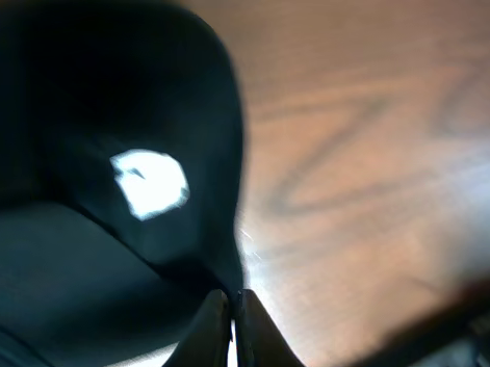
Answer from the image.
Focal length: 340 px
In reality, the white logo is 3.3 cm wide.
